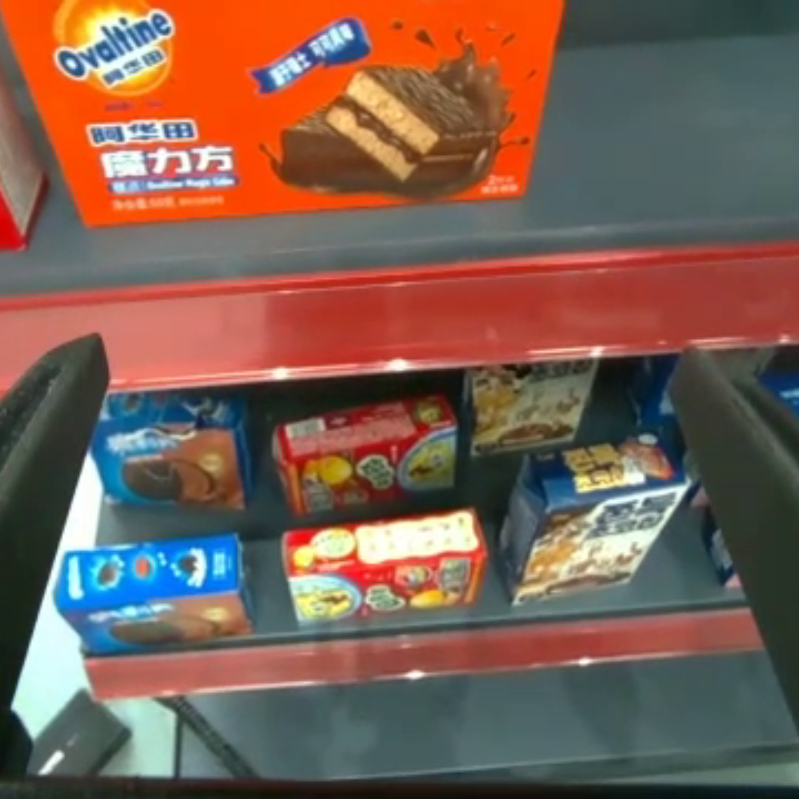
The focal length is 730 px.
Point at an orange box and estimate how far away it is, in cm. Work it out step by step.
Position in the image: (285, 100)
Endpoints: (41, 113), (540, 113)
Size in pixels = 540 - 41 = 499 px
Actual size ≈ 17.8 cm
Depth = focal length * actual size / size in pixels = 730 * 17.8 / 499 = 26.0 cm
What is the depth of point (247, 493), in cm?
68.3
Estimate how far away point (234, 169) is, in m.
0.277
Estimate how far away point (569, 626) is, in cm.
59.1
